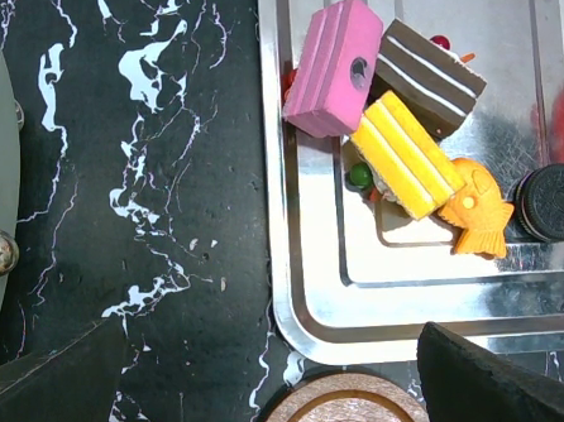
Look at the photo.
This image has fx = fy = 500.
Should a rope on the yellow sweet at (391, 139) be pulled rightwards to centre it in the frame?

no

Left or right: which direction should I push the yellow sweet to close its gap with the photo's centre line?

left

